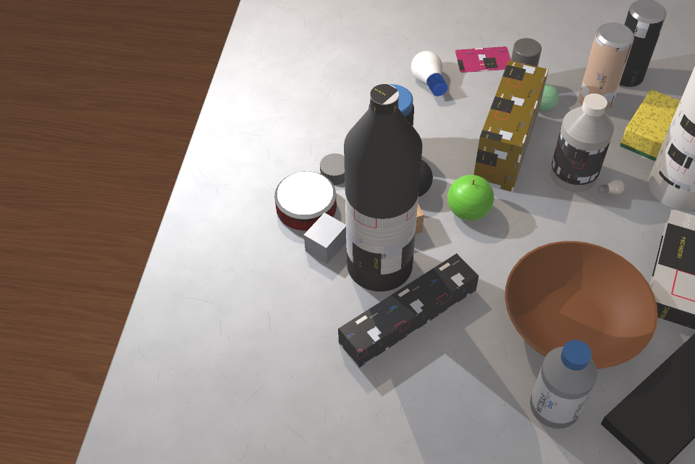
Q1. Is the gap between the camera and the bottle seen at (x=563, y=385) smaller than 200 centimeters?
A1. yep

Q2. which one is more distant the sponge seen at (x=650, y=125) or pixel (x=393, y=118)
A2. sponge seen at (x=650, y=125)

Q3. From the camera's point of view, is the block seen at (x=325, y=238) more than 70 centimeters away?
A3. yep

Q4. How far away does pixel (x=556, y=356) sit from the point where this was shot, in cm? Just the number.
A4. 92.2

Q5. Tell me the distance from the viewpoint to pixel (x=643, y=279). Report lengths in cm. Just the number.
A5. 105.1

